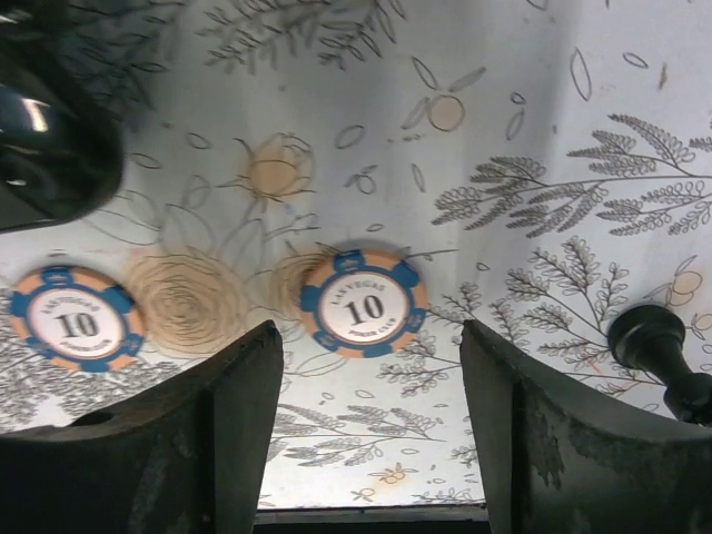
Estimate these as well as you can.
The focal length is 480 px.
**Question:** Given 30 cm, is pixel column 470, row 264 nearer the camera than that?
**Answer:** yes

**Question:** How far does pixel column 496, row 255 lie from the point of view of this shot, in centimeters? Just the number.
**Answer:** 14.5

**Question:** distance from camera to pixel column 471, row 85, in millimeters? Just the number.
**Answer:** 120

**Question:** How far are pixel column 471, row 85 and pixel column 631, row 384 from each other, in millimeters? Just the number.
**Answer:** 127

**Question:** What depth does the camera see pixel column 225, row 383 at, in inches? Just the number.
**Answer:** 3.8

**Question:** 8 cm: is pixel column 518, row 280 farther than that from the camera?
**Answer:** yes

